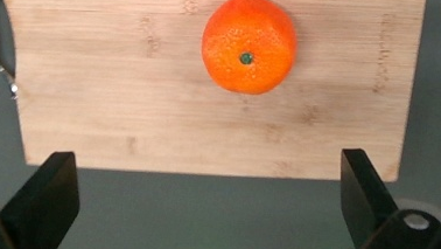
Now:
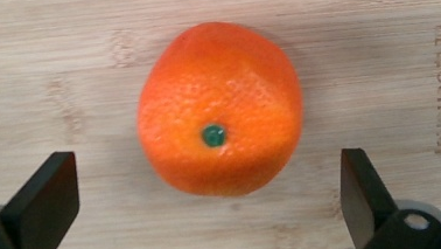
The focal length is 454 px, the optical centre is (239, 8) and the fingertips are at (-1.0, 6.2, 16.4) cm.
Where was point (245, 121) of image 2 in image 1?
[264, 53]
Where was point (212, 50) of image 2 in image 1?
[251, 12]
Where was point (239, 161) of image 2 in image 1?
[258, 74]
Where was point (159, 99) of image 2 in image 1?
[218, 35]
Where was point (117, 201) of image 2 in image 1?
[172, 96]
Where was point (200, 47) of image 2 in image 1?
[243, 9]
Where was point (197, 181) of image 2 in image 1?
[233, 82]
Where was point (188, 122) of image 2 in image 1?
[233, 49]
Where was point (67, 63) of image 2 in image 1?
[154, 8]
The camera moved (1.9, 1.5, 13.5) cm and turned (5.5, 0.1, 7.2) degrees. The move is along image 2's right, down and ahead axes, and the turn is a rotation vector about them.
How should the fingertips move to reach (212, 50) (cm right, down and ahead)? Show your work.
Same point in image 1: (251, 12)
Lens distortion: small
With the camera's turn undone = (251, 12) rotated by (-5.5, -0.1, -7.2) degrees = (253, 54)
Shift in x = 253 - 212 = 41 px
Pixels from centre = 253 - 239 = 14 px
Depth = (focal length * move right - pixels from centre * move ahead) / shift = (454 * 1.9 - 14 * 13.5) / 41 = (862.6 - 189) / 41 = 673.6 / 41 = 16.4 cm
Right of the camera = (x - centre x) * depth / focal length = (212 - 239) * 16.4 / 454 = -1.0 cm
Down from the camera = (y - centre y) * depth / focal length = (50 - 8) * 16.4 / 454 = 1.5 cm
Offset = (right, down, depth) - fingertips = (-1.0, 1.5, 16.4) - (-1.0, 6.2, 16.4) = (0.0, -4.7, 0.0) cm
Between the fingers? no
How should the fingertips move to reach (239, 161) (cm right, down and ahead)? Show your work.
Same point in image 1: (258, 74)
Lens distortion: small
With the camera's turn undone = (258, 74) rotated by (-5.5, -0.1, -7.2) degrees = (269, 116)
Shift in y = 116 - 161 = -45 px
Pixels from centre = 116 - 8 = 108 px
Depth = (focal length * move down - pixels from centre * move ahead) / shift = (454 * 1.5 - 108 * 13.5) / (-45) = (681 - 1458) / (-45) = -777 / (-45) = 17.3 cm
Right of the camera = (x - centre x) * depth / focal length = (239 - 239) * 17.3 / 454 = 0.0 cm
Down from the camera = (y - centre y) * depth / focal length = (161 - 8) * 17.3 / 454 = 5.8 cm
Offset = (right, down, depth) - fingertips = (0.0, 5.8, 17.3) - (-1.0, 6.2, 16.4) = (1.0, -0.4, 0.9) cm
Between the fingers? maybe
